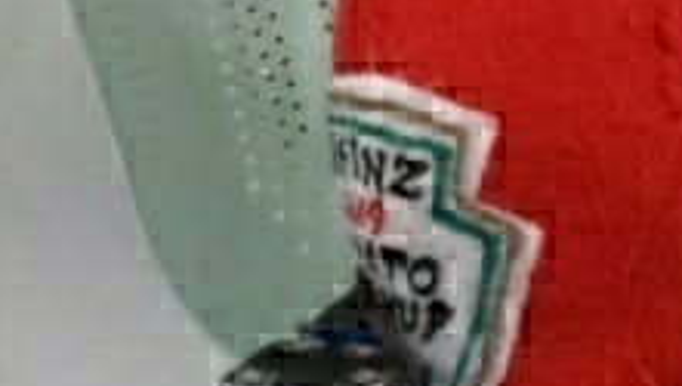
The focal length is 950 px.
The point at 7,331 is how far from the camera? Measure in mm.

311

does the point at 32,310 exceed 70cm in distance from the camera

no

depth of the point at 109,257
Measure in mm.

313

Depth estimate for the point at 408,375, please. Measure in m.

0.126

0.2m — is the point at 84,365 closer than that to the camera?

no

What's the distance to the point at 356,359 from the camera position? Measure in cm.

12.9

